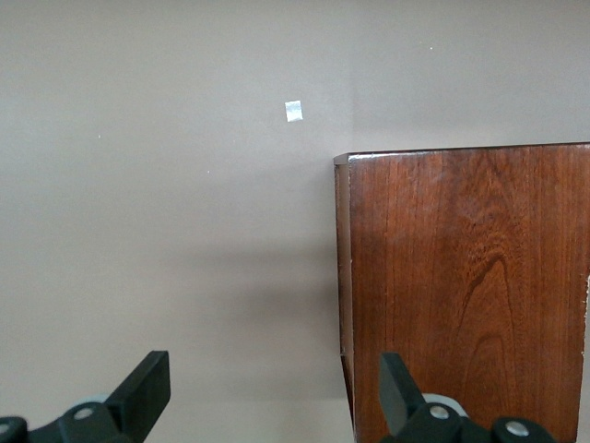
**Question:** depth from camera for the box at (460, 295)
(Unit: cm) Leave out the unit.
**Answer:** 38.5

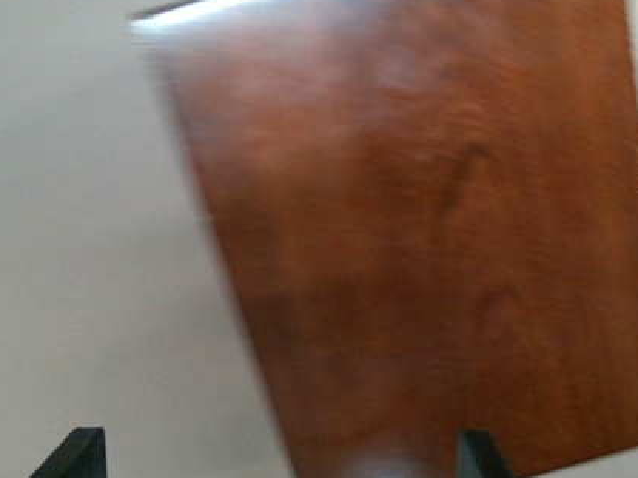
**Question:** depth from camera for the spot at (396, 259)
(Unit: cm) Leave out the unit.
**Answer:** 35.1

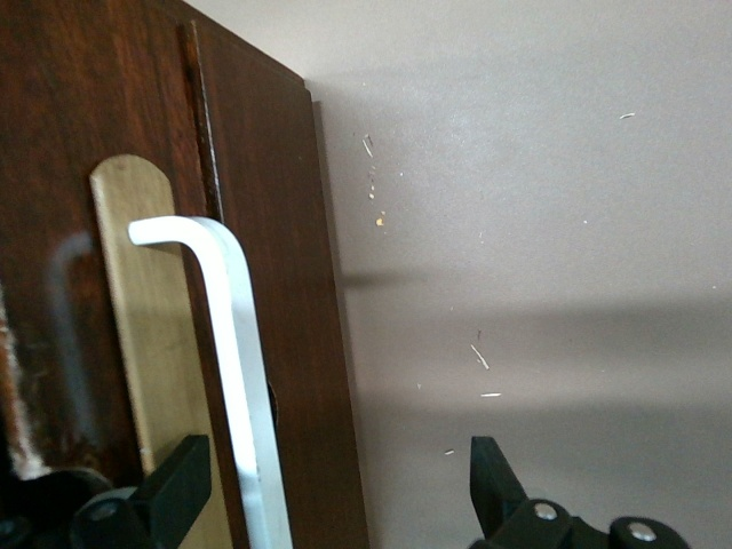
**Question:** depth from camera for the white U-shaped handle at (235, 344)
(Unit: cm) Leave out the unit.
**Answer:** 13.0

